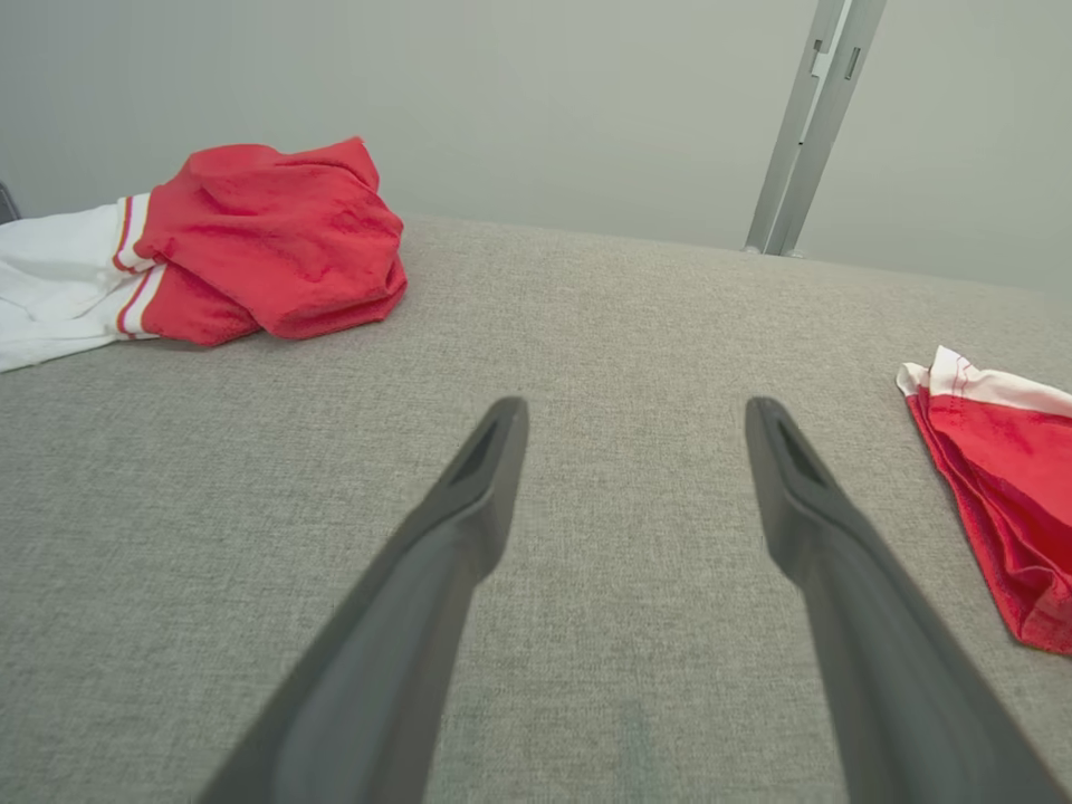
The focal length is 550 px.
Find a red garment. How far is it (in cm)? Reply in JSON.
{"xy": [259, 241], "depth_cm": 25.6}
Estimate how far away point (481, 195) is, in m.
0.699
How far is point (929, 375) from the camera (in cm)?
27.9
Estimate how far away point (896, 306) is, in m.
0.389
